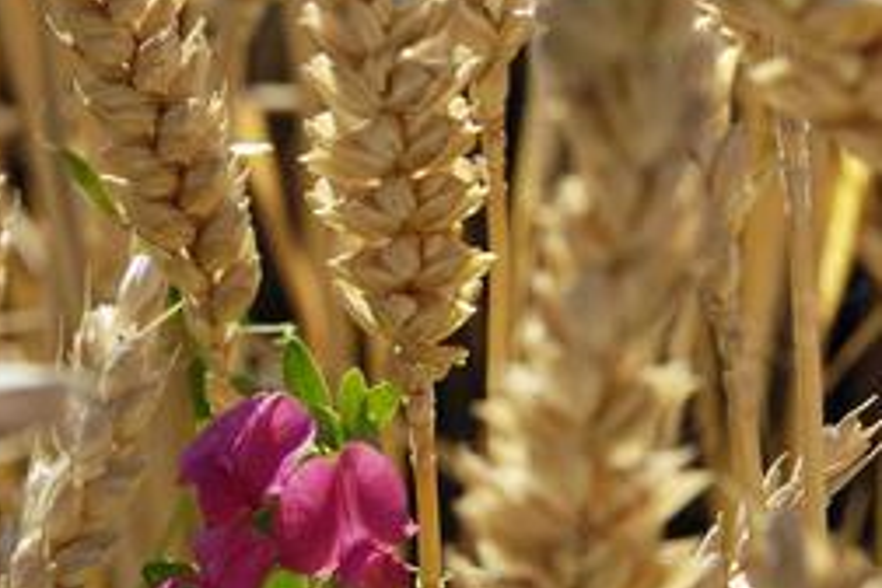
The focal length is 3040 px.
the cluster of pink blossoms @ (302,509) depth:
326 millimetres
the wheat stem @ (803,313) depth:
343 millimetres
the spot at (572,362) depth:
248 millimetres
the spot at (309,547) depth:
325 millimetres
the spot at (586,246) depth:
245 millimetres
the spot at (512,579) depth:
264 millimetres
